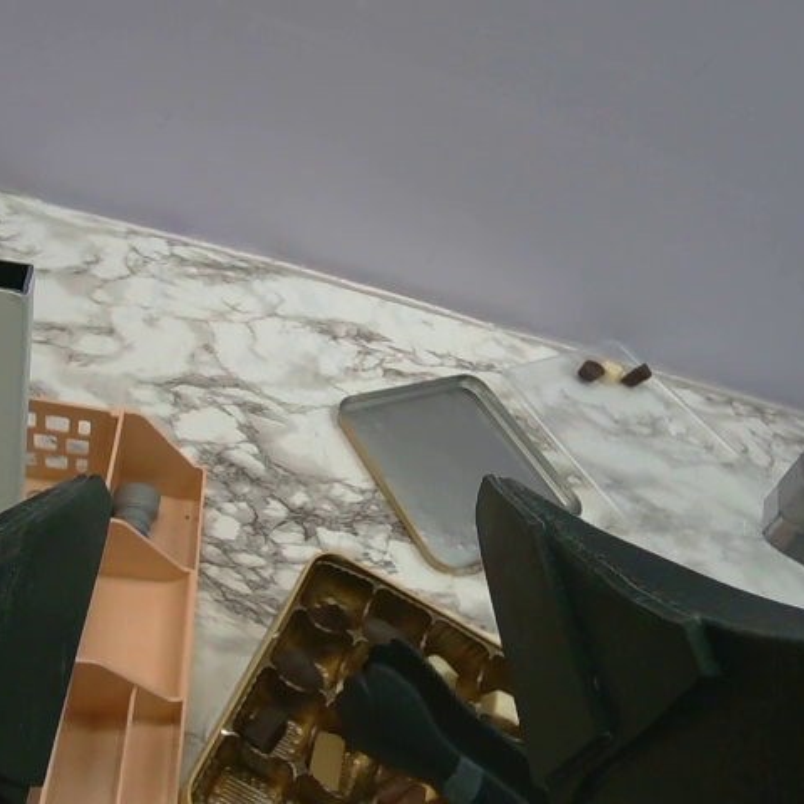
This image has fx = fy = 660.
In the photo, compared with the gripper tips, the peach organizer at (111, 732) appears lower.
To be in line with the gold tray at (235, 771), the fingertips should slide 41 millimeters left.
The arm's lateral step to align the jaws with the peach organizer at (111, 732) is 108 millimeters left.
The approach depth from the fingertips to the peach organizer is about 13 millimeters.
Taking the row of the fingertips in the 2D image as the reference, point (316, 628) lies below it.
